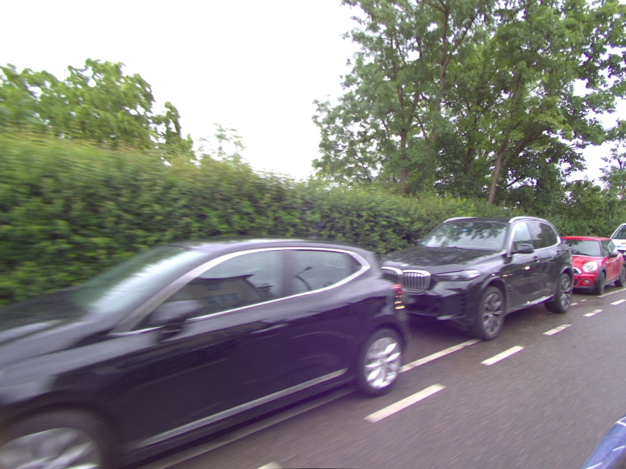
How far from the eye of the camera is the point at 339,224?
8.81 m

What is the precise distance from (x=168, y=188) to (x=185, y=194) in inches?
11.6

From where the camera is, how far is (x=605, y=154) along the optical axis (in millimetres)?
26578

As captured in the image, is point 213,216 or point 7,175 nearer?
point 7,175

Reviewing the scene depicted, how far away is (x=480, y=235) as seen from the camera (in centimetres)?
756

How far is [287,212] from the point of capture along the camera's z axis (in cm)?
793

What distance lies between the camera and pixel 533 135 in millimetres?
16705

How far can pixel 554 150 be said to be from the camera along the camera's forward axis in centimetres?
1700

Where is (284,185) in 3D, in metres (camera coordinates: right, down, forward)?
(-0.59, -0.99, 8.05)

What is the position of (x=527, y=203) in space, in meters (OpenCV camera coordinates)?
(9.44, -1.32, 16.99)

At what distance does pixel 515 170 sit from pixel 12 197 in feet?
58.5

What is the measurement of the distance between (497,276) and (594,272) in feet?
19.2

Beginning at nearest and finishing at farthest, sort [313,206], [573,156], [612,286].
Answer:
[313,206] → [612,286] → [573,156]

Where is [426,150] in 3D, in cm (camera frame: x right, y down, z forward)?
(406, -291, 1382)

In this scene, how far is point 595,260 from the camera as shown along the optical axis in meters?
9.60

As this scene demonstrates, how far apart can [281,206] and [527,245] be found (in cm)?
439

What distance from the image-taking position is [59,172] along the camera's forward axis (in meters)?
5.52

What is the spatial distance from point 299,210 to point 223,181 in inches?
74.2

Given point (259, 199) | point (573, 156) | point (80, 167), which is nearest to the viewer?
point (80, 167)

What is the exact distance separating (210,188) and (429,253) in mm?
3852

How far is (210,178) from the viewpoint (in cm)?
686

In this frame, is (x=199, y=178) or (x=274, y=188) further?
(x=274, y=188)
